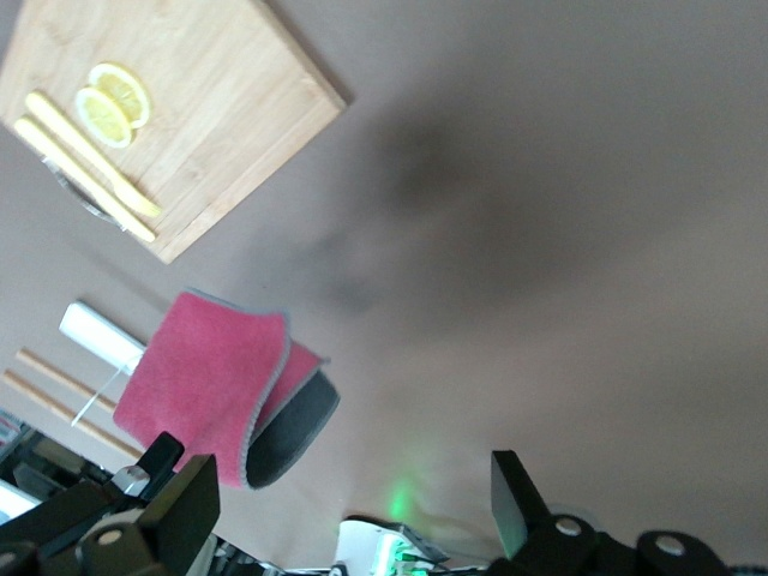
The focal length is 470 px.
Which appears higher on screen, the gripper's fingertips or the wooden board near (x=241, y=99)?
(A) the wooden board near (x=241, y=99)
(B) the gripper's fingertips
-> (A)
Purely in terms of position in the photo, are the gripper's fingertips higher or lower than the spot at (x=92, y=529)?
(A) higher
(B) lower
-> (A)
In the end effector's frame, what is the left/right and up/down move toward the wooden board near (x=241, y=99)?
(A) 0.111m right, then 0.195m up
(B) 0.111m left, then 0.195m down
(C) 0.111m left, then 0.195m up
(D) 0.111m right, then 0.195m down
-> (C)
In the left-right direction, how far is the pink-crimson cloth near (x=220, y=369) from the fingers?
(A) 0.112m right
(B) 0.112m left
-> (B)
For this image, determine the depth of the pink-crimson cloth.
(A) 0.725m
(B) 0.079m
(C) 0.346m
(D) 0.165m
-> (C)
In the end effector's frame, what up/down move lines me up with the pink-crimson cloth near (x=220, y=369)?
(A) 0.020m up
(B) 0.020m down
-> (B)
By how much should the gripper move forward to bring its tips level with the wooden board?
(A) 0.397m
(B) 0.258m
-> (B)
